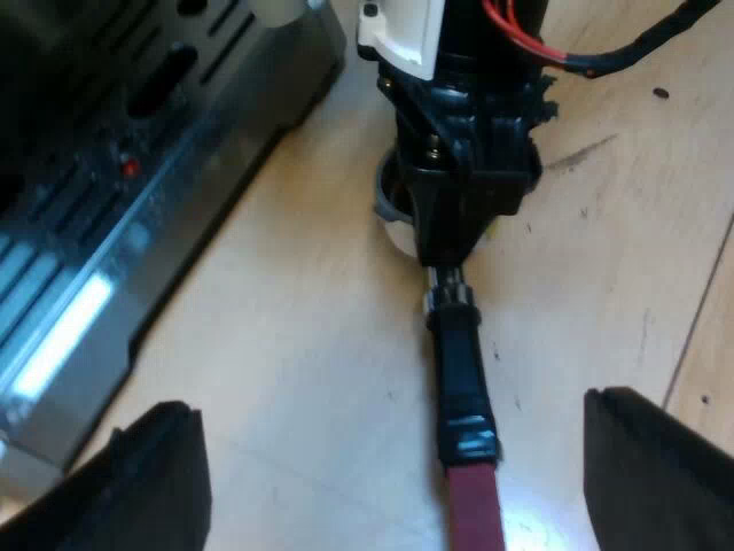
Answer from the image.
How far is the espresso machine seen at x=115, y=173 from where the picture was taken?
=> 35.8 centimeters
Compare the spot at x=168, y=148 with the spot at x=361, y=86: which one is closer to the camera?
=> the spot at x=168, y=148
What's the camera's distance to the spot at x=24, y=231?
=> 34.5 centimeters
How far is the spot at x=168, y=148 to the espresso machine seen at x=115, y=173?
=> 2.9 centimeters
